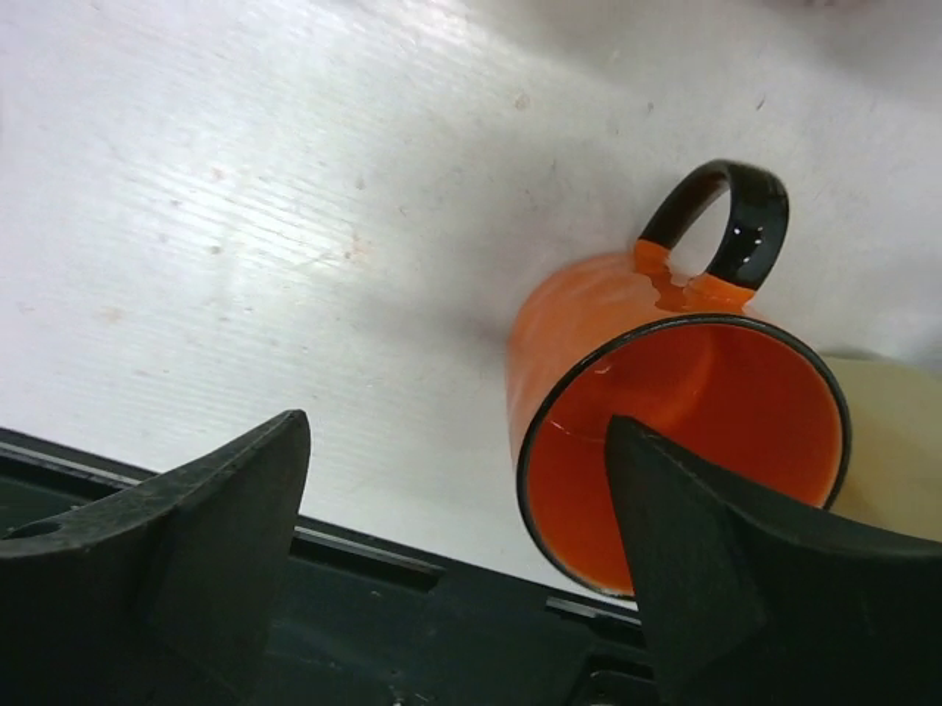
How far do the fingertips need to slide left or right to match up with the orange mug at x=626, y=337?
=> It comes to 1.6 inches right.
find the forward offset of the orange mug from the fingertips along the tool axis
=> 0.3 inches from the fingertips.
